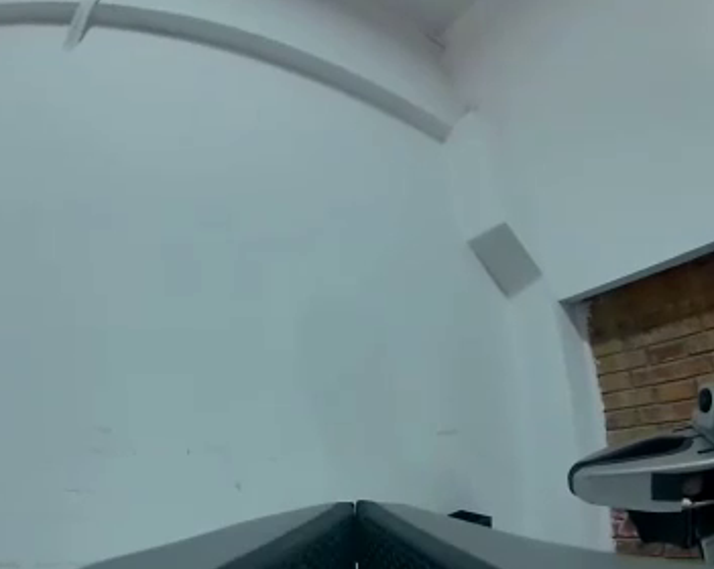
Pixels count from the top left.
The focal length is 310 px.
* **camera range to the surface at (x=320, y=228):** 70.9 centimeters
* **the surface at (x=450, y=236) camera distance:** 98.5 centimeters
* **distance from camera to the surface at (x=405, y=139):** 109.4 centimeters
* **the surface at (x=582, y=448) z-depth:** 71.5 centimeters
